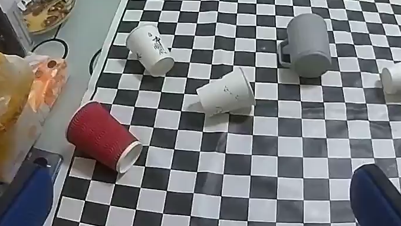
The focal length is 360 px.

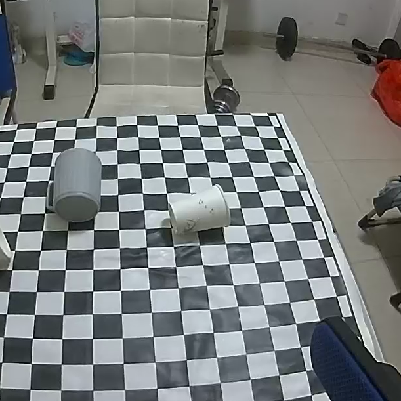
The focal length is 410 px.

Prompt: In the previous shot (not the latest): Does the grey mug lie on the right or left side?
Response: right

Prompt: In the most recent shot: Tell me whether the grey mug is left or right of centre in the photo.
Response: left

